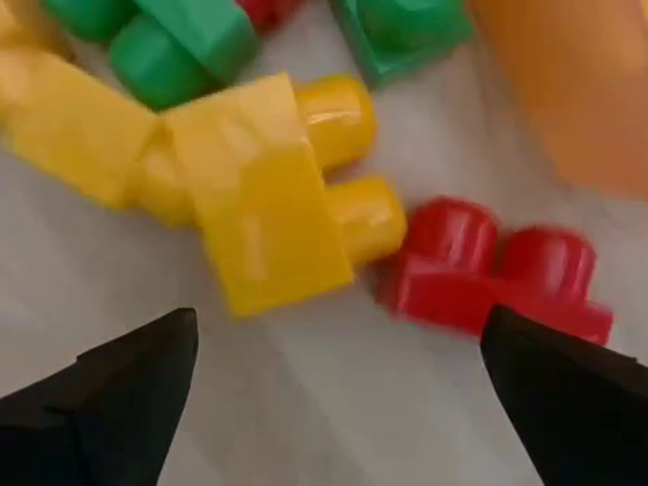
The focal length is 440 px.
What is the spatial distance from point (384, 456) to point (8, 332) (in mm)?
161

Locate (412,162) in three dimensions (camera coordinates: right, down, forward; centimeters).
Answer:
(3.3, -3.0, 16.6)

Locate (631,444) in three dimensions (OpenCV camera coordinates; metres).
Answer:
(0.045, 0.030, 0.067)

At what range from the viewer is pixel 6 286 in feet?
0.548

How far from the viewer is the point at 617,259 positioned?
0.172m

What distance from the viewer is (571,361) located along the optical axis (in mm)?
78

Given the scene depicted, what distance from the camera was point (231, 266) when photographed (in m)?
0.134

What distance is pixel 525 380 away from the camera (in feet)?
0.295

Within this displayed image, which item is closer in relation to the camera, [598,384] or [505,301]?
[598,384]

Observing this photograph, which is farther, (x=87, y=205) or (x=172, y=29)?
(x=87, y=205)

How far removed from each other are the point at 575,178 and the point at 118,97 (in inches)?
6.12

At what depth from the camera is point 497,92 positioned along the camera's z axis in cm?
16.3

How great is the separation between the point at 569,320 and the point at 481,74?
9.1 centimetres

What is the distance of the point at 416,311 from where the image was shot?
0.145 metres

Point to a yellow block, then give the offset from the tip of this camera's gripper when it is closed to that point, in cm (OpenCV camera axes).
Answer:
(258,203), offset (-2.4, -3.1, 2.4)

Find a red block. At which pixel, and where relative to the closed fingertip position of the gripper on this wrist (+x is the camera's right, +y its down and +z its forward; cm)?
(494,276), offset (5.3, -0.8, 4.0)

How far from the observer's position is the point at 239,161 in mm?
133

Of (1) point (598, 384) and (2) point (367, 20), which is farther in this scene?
(2) point (367, 20)

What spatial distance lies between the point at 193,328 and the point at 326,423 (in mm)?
95
